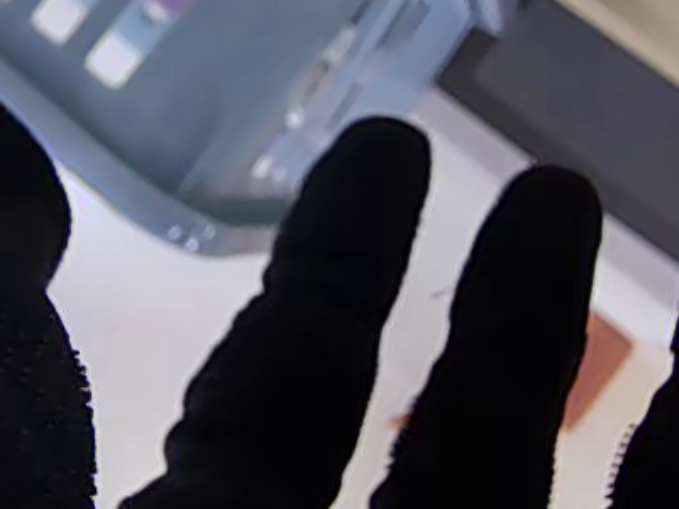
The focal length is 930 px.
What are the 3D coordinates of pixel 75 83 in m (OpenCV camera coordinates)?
(-0.070, -0.046, 0.246)

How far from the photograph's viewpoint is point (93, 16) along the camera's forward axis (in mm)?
248

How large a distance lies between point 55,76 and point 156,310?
0.490 meters

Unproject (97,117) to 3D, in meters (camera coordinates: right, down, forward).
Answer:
(-0.064, -0.037, 0.245)

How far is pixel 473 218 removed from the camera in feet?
2.146

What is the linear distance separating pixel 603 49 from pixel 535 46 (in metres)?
0.047

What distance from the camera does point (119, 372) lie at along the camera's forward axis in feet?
2.373

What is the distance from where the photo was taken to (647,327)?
0.607 m

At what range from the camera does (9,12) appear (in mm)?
250

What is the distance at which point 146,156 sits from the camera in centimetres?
24.7

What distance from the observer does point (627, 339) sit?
0.612 meters

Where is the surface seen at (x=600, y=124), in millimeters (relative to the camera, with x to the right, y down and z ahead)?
(178, -90, 626)

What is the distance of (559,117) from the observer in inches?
25.03

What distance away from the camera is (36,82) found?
24.6 cm
